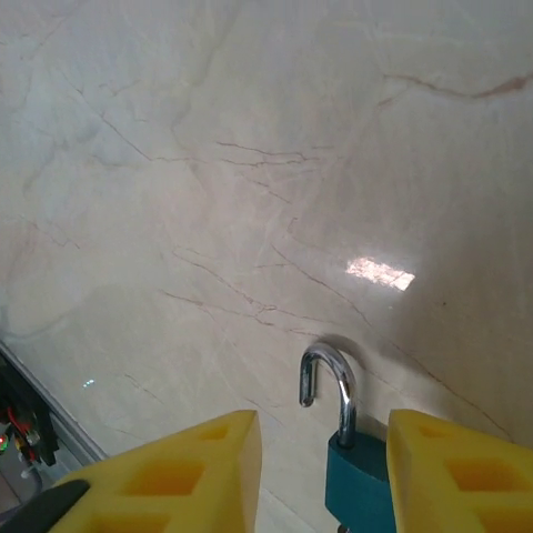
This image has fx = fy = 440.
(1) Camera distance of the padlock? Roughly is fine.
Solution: Close to 106 millimetres.
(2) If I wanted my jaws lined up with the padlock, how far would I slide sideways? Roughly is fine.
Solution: Something like 9 millimetres right.
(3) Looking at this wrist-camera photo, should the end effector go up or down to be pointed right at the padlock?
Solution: Nudge it down.
